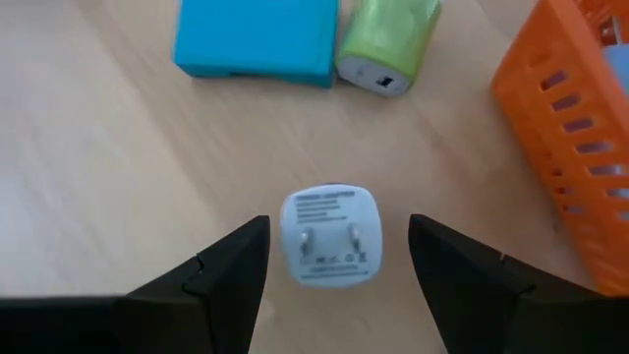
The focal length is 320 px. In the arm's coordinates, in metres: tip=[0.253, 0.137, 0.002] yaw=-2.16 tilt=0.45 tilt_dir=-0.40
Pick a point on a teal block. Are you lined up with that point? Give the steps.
Teal block: pixel (257, 39)
Going straight down, the gripper lands at: (344, 229)
Offset right in the image: about -0.033 m
Offset up in the image: about 0.071 m
Image right, in the arm's axes = (cos(yaw), sin(yaw)) = (cos(-2.16), sin(-2.16)) = (-0.556, -0.831)
Image up, in the arm's axes = (-sin(yaw), cos(yaw)) = (0.831, -0.556)
Move = offset right * image right + offset up * image up = -0.033 * (-0.556, -0.831) + 0.071 * (0.831, -0.556) = (0.077, -0.012) m
Target = tip + move = (0.253, 0.137) + (0.077, -0.012) = (0.330, 0.125) m
Distance to move = sqrt(0.077^2 + (-0.012)^2) = 0.078 m
Lined up (within 0.02 m)? 0.078 >= 0.02, so no
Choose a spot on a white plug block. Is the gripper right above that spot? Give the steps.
White plug block: pixel (330, 236)
Going straight down, the gripper lands at: (344, 229)
Offset right in the image: about -0.004 m
Offset up in the image: about -0.001 m
Image right, in the arm's axes = (cos(yaw), sin(yaw)) = (cos(-2.16), sin(-2.16)) = (-0.556, -0.831)
Image up, in the arm's axes = (-sin(yaw), cos(yaw)) = (0.831, -0.556)
Move = offset right * image right + offset up * image up = -0.004 * (-0.556, -0.831) + (-0.001) * (0.831, -0.556) = (0.001, 0.004) m
Target = tip + move = (0.253, 0.137) + (0.001, 0.004) = (0.254, 0.141) m
Distance to move = sqrt(0.001^2 + 0.004^2) = 0.004 m
Lined up (within 0.02 m)? 0.004 < 0.02, so yes
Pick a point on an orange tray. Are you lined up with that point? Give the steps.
Orange tray: pixel (581, 128)
Going straight down, the gripper lands at: (344, 229)
Offset right in the image: about 0.066 m
Offset up in the image: about 0.029 m
Image right, in the arm's axes = (cos(yaw), sin(yaw)) = (cos(-2.16), sin(-2.16)) = (-0.556, -0.831)
Image up, in the arm's axes = (-sin(yaw), cos(yaw)) = (0.831, -0.556)
Move = offset right * image right + offset up * image up = 0.066 * (-0.556, -0.831) + 0.029 * (0.831, -0.556) = (-0.013, -0.071) m
Target = tip + move = (0.253, 0.137) + (-0.013, -0.071) = (0.240, 0.066) m
Distance to move = sqrt((-0.013)^2 + (-0.071)^2) = 0.072 m
Lined up (within 0.02 m)? 0.072 >= 0.02, so no
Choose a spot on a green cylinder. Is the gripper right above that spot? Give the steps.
Green cylinder: pixel (387, 44)
Going straight down, the gripper lands at: (344, 229)
Offset right in the image: about 0.014 m
Offset up in the image: about 0.061 m
Image right, in the arm's axes = (cos(yaw), sin(yaw)) = (cos(-2.16), sin(-2.16)) = (-0.556, -0.831)
Image up, in the arm's axes = (-sin(yaw), cos(yaw)) = (0.831, -0.556)
Move = offset right * image right + offset up * image up = 0.014 * (-0.556, -0.831) + 0.061 * (0.831, -0.556) = (0.043, -0.046) m
Target = tip + move = (0.253, 0.137) + (0.043, -0.046) = (0.296, 0.091) m
Distance to move = sqrt(0.043^2 + (-0.046)^2) = 0.063 m
Lined up (within 0.02 m)? 0.063 >= 0.02, so no
